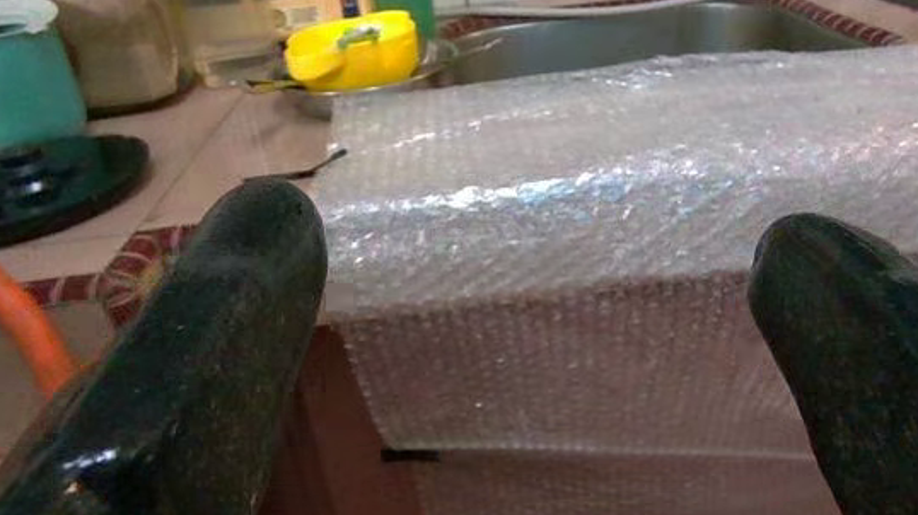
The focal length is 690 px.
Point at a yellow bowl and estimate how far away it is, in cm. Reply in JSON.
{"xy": [362, 52], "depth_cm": 53.6}
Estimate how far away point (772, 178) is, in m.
0.398
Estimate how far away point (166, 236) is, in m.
0.411
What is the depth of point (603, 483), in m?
0.593
